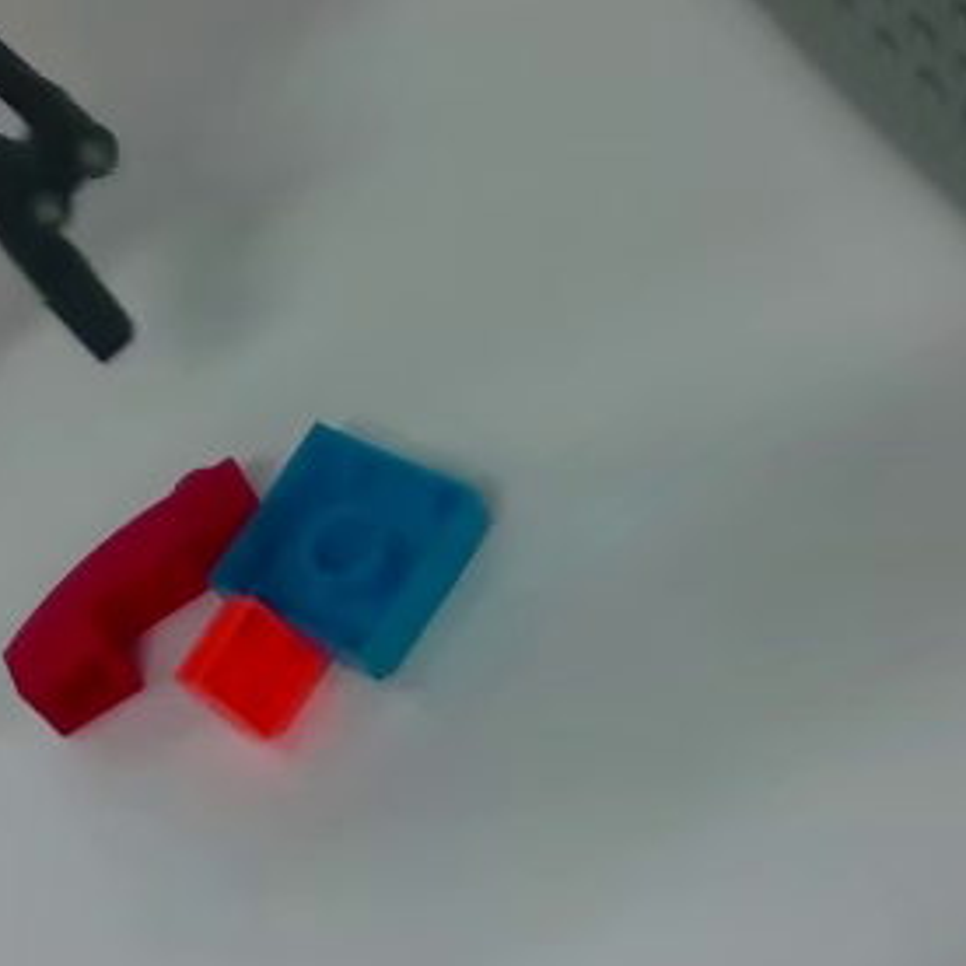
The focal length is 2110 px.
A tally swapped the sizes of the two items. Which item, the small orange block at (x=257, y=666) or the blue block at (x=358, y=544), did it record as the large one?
the small orange block
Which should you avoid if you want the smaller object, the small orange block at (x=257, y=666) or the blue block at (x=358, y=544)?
the blue block
